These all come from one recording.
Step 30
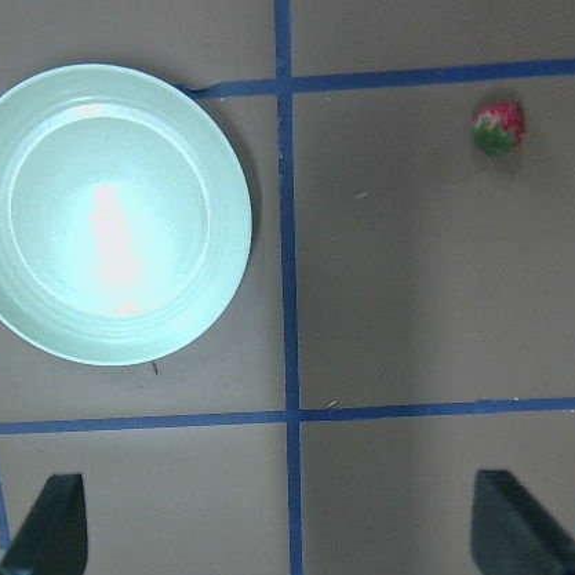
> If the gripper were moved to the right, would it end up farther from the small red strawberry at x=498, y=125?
nope
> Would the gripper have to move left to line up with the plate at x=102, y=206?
yep
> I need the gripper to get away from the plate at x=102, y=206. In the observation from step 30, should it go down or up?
down
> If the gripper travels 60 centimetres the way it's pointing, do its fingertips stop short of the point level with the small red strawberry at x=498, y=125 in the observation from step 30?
nope
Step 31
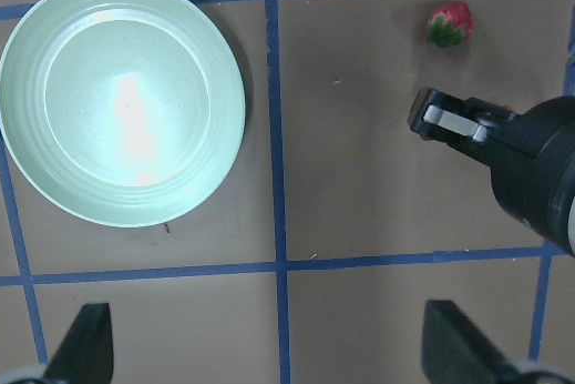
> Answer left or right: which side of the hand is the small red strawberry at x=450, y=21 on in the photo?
right
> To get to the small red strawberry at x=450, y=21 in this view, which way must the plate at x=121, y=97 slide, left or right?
right
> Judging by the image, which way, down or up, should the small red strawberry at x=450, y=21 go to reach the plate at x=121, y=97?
down
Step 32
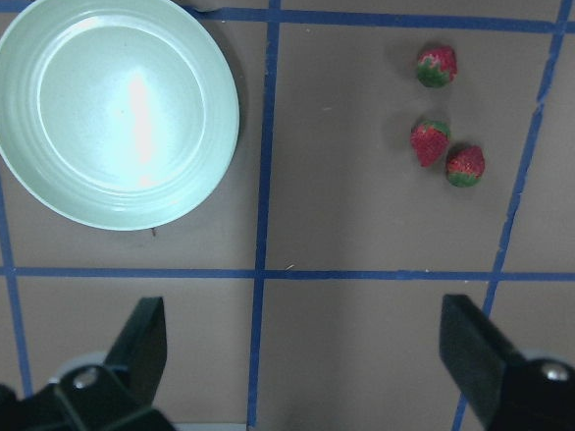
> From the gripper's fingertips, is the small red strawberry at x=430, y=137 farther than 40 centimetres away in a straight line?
nope
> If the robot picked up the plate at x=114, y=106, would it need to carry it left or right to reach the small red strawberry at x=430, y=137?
right
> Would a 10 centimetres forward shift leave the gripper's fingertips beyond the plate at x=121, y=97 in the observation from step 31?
nope
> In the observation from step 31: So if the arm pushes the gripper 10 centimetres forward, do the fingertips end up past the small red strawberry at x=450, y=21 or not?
nope
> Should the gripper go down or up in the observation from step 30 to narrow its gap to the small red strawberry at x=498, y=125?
up
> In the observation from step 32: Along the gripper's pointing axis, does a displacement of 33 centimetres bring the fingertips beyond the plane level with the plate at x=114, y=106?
yep
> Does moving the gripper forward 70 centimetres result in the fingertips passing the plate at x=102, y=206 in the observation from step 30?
yep
